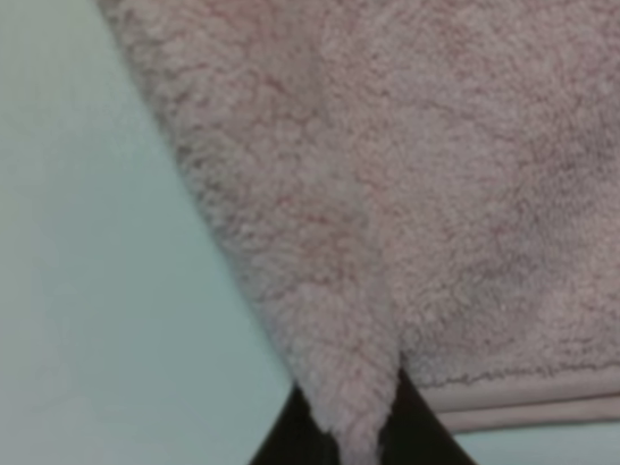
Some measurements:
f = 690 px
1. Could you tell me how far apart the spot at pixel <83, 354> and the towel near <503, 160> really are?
My estimate is 8.3 cm.
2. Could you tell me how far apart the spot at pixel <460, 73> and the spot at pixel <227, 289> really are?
My estimate is 5.6 cm.
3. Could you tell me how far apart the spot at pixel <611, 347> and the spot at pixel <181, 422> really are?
My estimate is 7.9 cm.
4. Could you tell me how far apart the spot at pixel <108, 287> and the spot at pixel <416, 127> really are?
My estimate is 6.2 cm.
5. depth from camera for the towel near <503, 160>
I'd estimate 11.3 cm.
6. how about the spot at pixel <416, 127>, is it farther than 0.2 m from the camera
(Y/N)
N
